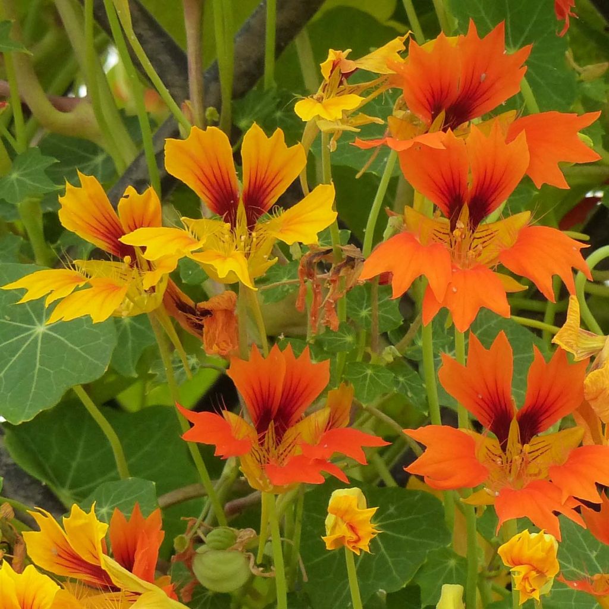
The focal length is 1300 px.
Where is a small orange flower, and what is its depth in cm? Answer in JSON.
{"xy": [282, 421], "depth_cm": 29.8}
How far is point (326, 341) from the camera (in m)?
0.32
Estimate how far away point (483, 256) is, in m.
0.29
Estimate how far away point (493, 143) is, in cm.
26.8
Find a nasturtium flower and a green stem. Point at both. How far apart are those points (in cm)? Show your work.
Nasturtium flower: at (466, 232), depth ≈ 28.7 cm
Green stem: at (184, 423), depth ≈ 31.8 cm
Difference in the image plane ≈ 7.9 cm
Depth difference = 31.8 − 28.7 = 3.1 cm
Straight-line distance = √(difference in the image plane² + depth difference²) = √(7.9² + 3.1²) = 8.5 cm
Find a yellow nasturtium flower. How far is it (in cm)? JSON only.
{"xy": [236, 206], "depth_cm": 29.6}
